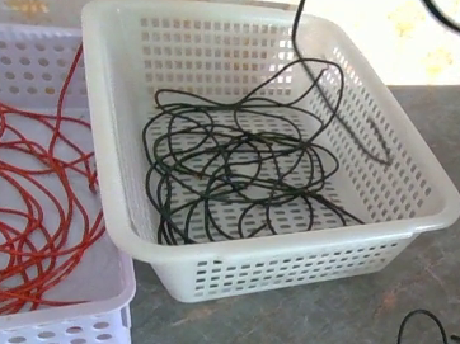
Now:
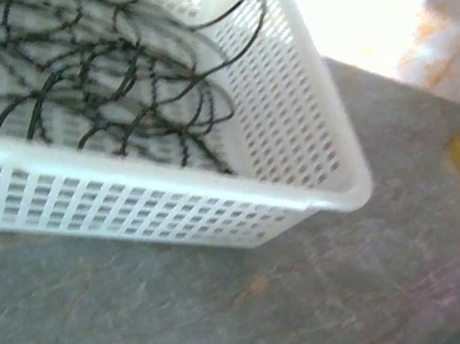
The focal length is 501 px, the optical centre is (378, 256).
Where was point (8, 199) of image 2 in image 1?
[211, 279]
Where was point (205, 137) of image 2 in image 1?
[321, 191]
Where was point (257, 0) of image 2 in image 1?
[334, 68]
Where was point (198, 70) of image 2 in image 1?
[304, 138]
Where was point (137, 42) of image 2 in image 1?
[255, 132]
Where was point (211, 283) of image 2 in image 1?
[354, 306]
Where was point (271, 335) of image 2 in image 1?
[408, 337]
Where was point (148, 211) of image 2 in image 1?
[299, 264]
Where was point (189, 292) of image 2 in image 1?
[340, 316]
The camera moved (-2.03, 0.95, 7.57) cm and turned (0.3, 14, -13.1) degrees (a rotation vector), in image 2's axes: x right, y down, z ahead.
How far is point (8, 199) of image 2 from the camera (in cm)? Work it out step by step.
Same point in image 1: (211, 279)
Lens distortion: too large to triangulate
Estimated depth ~ 25.0 cm
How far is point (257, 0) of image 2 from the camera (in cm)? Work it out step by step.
Same point in image 1: (334, 68)
Lens distortion: small
With the camera's turn undone = (334, 68) rotated by (-0.3, -14, 13.1) degrees = (253, 44)
Disparity in y = 44 - 0 = 44 px
Pixels from centre = 44 - 256 = -212 px
Depth = (focal length * move down - pixels from centre * move ahead) / disparity = (501 * 0.95 - (-212) * 7.57) / 44 = (475.95 - (-1604.84)) / 44 = 2080.79 / 44 = 47.3 cm
